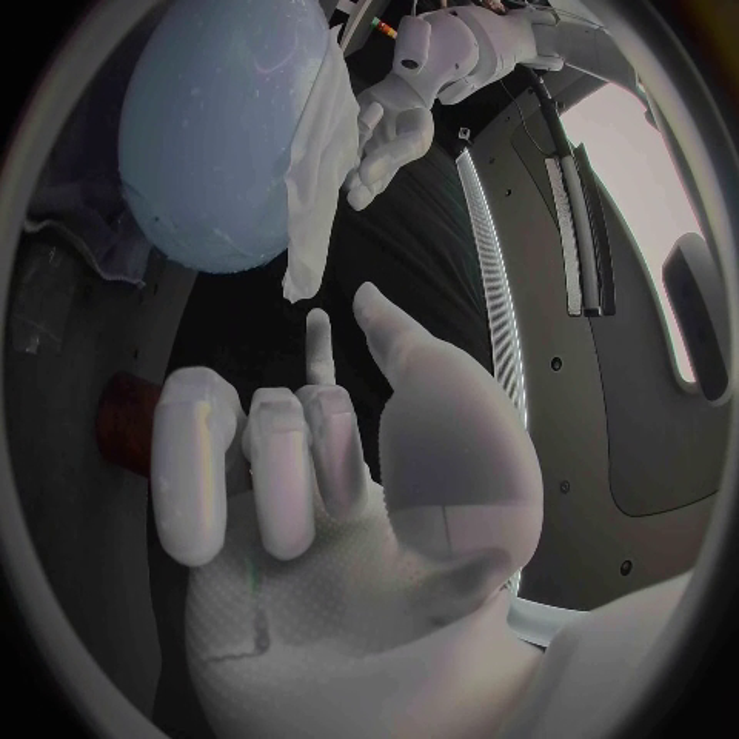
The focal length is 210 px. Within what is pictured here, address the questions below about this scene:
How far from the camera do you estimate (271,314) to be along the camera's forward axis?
649 millimetres

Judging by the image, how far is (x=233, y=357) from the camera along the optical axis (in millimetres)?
561

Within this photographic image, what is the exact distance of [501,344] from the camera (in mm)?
1389

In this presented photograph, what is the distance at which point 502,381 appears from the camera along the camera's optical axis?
1.35 meters

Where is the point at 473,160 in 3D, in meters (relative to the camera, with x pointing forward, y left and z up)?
(1.709, -1.239, 1.882)

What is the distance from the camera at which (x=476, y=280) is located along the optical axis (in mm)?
1525

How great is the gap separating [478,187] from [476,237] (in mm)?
531

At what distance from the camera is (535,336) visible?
116.4 centimetres

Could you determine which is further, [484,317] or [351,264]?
[484,317]

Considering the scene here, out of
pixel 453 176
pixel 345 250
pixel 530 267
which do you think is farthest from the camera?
pixel 453 176

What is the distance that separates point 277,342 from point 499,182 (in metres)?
2.23

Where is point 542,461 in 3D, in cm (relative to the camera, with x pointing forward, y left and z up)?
(99.8, -115.7, -48.0)

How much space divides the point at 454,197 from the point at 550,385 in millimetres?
1541

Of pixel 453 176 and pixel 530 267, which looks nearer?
pixel 530 267

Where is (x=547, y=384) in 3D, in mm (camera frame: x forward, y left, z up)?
(1057, -1212, -82)

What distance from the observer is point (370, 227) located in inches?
37.44

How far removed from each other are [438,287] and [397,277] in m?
0.34

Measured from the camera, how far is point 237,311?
1.918 ft

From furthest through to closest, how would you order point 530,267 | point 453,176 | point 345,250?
point 453,176 > point 530,267 > point 345,250

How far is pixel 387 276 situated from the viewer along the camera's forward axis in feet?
3.17

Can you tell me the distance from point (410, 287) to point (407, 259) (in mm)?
138

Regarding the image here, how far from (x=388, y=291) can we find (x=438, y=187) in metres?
1.19

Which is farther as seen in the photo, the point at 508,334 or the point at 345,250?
the point at 508,334
